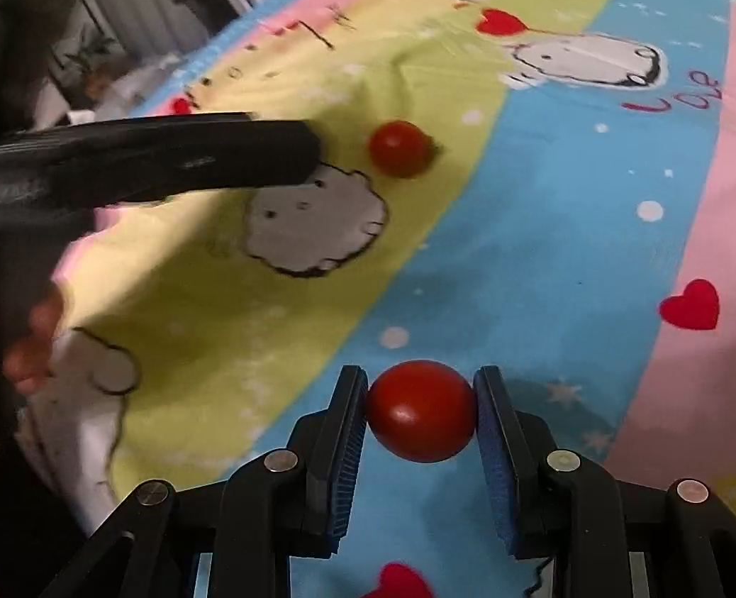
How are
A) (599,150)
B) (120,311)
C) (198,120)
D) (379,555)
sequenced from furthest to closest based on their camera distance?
(120,311) → (599,150) → (379,555) → (198,120)

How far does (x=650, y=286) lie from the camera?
0.524ft

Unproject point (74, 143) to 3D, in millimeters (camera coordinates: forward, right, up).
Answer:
(78, -67, 33)

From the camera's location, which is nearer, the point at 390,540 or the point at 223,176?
the point at 223,176

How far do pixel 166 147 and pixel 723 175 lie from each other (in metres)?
0.229

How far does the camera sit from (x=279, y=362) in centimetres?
19.7

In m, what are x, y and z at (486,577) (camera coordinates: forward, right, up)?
(0.124, 0.037, -0.096)

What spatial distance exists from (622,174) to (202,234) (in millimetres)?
219

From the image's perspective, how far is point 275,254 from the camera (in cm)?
22.7

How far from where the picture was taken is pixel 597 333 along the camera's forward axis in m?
0.160

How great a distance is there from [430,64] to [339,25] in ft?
0.605

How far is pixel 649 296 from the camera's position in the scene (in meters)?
0.158

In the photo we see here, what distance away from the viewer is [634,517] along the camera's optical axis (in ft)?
0.203

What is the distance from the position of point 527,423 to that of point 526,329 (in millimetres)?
88

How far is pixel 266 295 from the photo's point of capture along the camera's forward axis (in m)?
0.221

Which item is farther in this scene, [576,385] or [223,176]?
[576,385]

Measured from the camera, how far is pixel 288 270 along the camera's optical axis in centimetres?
22.6

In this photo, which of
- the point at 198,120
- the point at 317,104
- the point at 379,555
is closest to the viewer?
the point at 198,120

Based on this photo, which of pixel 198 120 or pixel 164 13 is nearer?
pixel 198 120

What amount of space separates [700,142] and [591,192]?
0.067 meters

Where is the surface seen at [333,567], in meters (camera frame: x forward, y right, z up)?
(0.138, -0.015, -0.098)

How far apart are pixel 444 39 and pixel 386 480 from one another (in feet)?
0.928

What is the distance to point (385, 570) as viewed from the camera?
0.439 ft
